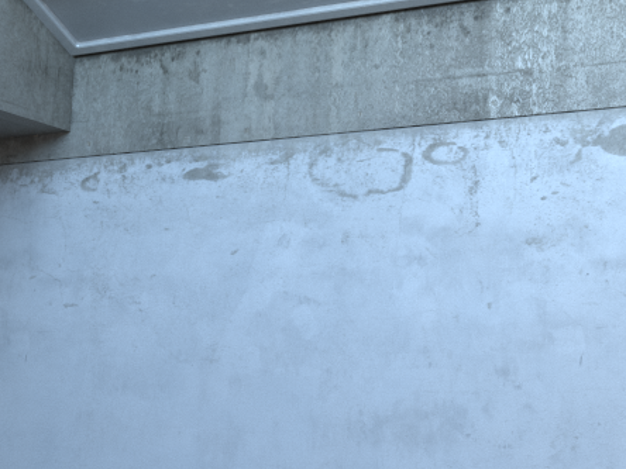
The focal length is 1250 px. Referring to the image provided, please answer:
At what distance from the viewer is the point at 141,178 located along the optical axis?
5385 mm

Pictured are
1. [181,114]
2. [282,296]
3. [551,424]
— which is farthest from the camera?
[181,114]

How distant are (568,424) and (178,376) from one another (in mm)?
1656

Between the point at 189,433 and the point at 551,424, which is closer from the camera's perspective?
the point at 551,424

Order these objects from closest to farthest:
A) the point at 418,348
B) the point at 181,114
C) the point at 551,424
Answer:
the point at 551,424, the point at 418,348, the point at 181,114

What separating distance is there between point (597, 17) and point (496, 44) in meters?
0.39

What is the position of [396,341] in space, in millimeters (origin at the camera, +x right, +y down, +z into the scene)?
(315, 401, 4695)

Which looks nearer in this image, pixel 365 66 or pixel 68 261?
pixel 365 66

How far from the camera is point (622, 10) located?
175 inches

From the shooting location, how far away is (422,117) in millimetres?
4770

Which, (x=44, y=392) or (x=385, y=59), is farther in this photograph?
(x=44, y=392)

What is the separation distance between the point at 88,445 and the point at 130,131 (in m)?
1.36

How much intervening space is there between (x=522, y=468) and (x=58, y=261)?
7.54 feet

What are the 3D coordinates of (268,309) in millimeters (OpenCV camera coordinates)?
(-177, 297, 4988)

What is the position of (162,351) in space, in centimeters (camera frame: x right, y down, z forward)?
(-62, 49, 521)

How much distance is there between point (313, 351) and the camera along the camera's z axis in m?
4.87

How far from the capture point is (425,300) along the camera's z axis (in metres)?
4.66

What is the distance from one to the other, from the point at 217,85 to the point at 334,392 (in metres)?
1.40

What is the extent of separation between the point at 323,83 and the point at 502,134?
81 centimetres

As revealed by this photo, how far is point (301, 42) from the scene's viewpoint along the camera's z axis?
5.08m

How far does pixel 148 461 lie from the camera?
5170mm

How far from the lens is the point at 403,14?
16.0 ft

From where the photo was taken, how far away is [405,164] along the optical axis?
478cm
